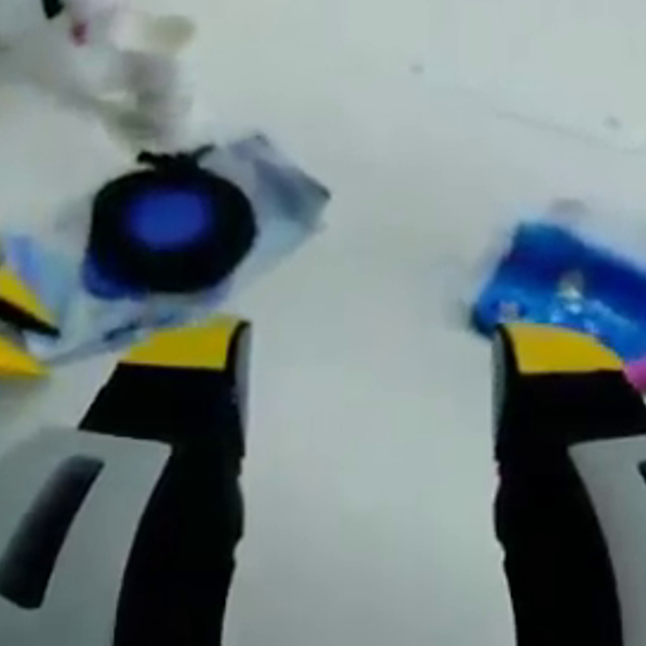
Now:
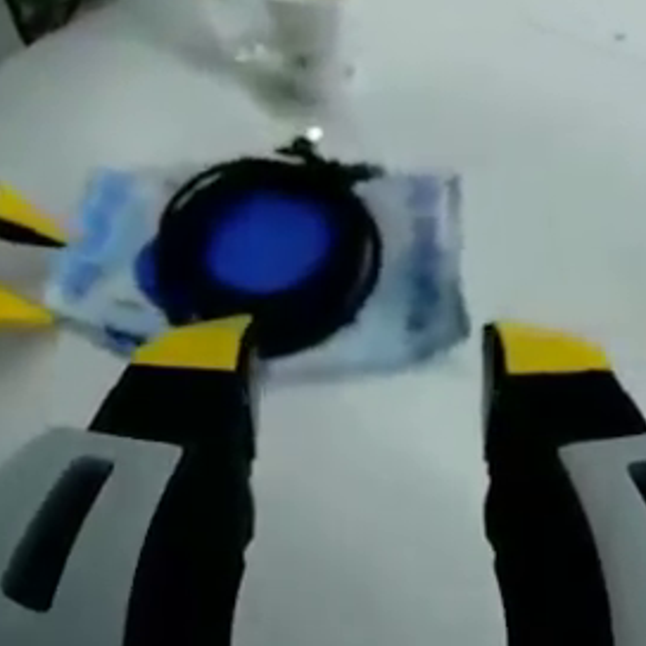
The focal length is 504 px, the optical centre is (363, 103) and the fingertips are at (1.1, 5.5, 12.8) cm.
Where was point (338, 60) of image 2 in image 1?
[177, 97]
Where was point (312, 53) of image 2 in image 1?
[155, 91]
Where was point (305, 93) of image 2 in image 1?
[152, 125]
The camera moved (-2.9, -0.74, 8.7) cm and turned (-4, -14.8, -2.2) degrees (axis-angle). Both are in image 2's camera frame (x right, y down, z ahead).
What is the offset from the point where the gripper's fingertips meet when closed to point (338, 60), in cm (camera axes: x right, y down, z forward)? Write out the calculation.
In image 1: (177, 97)
Lens distortion: too large to triangulate
Depth ≈ 32.4 cm
Right of the camera = (x - centre x) * depth / focal length = (338 - 363) * 32.4 / 504 = -1.6 cm
Down from the camera = (y - centre y) * depth / focal length = (60 - 103) * 32.4 / 504 = -2.8 cm
Offset = (right, down, depth) - fingertips = (-1.6, -2.8, 32.4) - (1.1, 5.5, 12.8) = (-2.7, -8.3, 19.6) cm
Between the fingers? no
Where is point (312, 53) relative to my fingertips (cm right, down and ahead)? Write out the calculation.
In image 1: (155, 91)
Lens distortion: too large to triangulate
Depth ≈ 31.6 cm
Right of the camera = (x - centre x) * depth / focal length = (312 - 363) * 31.6 / 504 = -3.2 cm
Down from the camera = (y - centre y) * depth / focal length = (53 - 103) * 31.6 / 504 = -3.1 cm
Offset = (right, down, depth) - fingertips = (-3.2, -3.1, 31.6) - (1.1, 5.5, 12.8) = (-4.3, -8.6, 18.8) cm
Between the fingers? no
